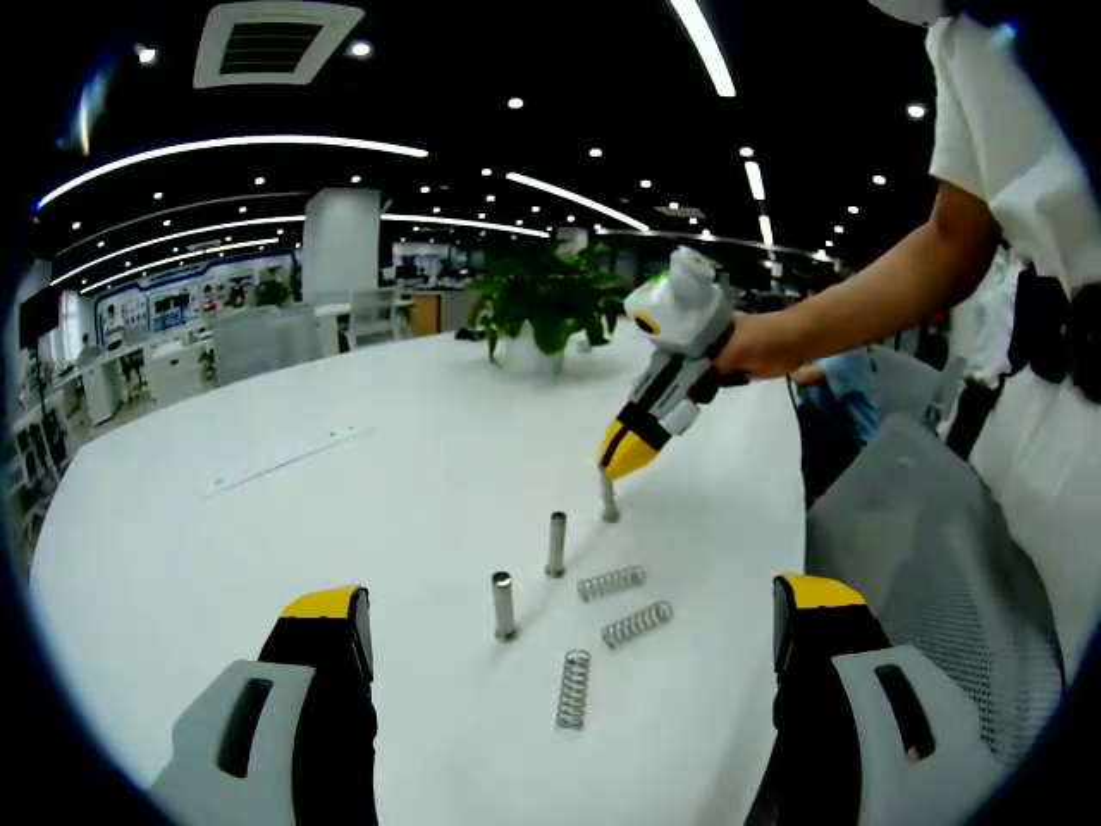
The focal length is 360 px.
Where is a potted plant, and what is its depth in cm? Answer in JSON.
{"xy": [544, 296], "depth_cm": 67.9}
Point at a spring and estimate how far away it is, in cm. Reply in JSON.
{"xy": [656, 615], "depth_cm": 23.7}
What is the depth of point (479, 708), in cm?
16.1
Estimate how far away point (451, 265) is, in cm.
566.0
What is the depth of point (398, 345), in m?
1.092
